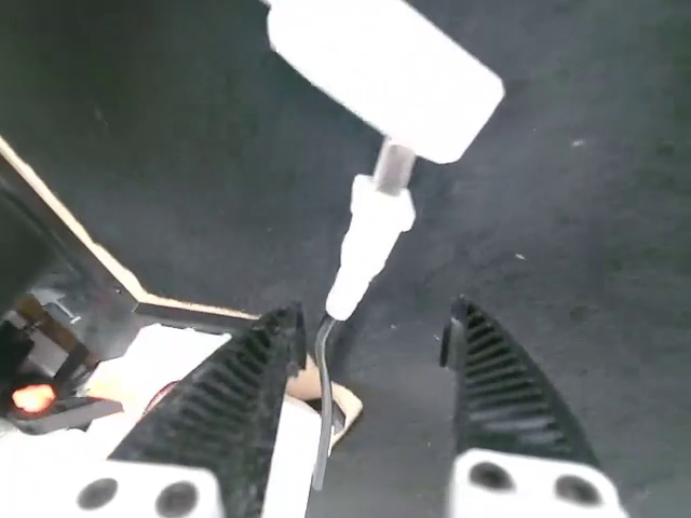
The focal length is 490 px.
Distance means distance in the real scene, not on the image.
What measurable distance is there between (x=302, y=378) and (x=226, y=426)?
122 mm

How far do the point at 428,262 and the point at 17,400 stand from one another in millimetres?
170

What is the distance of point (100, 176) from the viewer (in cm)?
15.9

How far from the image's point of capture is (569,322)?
169 mm

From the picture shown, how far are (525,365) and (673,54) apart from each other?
81 mm

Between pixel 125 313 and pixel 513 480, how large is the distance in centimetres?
16.8

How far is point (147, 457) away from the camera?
80mm

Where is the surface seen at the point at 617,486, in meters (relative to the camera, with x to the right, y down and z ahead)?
(0.126, 0.107, 0.224)

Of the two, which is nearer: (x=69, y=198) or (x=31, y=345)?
(x=69, y=198)

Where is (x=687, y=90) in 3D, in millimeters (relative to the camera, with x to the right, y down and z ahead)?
(85, -40, 119)

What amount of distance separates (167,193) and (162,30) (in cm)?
5.0

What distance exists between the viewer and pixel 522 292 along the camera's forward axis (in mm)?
164

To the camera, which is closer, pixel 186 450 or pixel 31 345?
pixel 186 450

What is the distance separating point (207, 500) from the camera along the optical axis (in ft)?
0.233

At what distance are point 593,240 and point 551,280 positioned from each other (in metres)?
0.018

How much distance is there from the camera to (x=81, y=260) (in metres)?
0.182

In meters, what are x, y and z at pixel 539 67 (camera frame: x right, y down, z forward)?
(0.049, -0.046, 0.121)

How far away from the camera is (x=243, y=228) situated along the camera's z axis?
0.164 meters

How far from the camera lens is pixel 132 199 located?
0.534ft

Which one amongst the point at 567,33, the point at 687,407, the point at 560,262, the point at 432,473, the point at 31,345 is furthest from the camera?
the point at 432,473

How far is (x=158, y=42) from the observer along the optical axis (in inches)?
5.12

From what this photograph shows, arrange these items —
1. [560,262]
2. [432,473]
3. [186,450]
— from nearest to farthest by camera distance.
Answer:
[186,450], [560,262], [432,473]

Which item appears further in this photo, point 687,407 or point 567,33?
point 687,407
